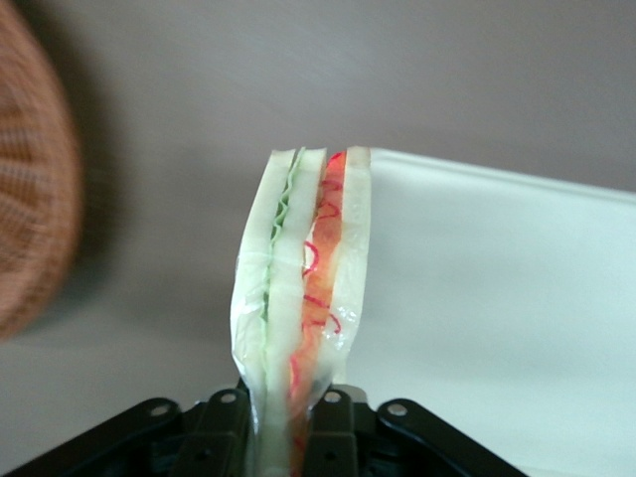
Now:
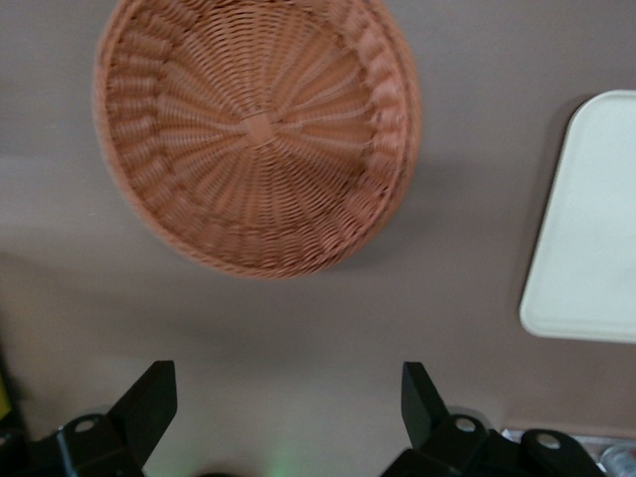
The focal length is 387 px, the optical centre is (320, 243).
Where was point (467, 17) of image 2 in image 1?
[192, 28]
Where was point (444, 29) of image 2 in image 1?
[163, 40]
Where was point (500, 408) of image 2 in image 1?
out of view
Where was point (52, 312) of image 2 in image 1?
out of view
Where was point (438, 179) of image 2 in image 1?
[173, 243]
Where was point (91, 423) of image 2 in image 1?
on the gripper
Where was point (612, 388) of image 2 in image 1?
out of view
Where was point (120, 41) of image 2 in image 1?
out of view
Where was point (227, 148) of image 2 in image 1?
out of view
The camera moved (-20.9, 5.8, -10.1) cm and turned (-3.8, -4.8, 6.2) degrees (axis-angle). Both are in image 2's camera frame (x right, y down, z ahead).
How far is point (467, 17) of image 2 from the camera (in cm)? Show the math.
In image 1: (192, 28)
Lens distortion: small
Without the rotation = (192, 28) rotated by (3.8, 4.8, -6.2) degrees = (199, 13)
Shift in x = 199 - 467 = -268 px
Pixels from centre = 199 - 320 = -121 px
Depth = (focal length × move right - pixels from centre × move ahead) / shift = (387 × (-20.9) - (-121) × (-10.1)) / (-268) = (-8088.3 - 1222.1) / (-268) = -9310.4 / (-268) = 34.7 cm
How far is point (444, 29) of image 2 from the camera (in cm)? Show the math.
In image 1: (163, 40)
Lens distortion: small
Without the rotation = (163, 40) rotated by (3.8, 4.8, -6.2) degrees = (173, 30)
Shift in x = 173 - 444 = -271 px
Pixels from centre = 173 - 320 = -147 px
Depth = (focal length × move right - pixels from centre × move ahead) / shift = (387 × (-20.9) - (-147) × (-10.1)) / (-271) = (-8088.3 - 1484.7) / (-271) = -9573 / (-271) = 35.3 cm
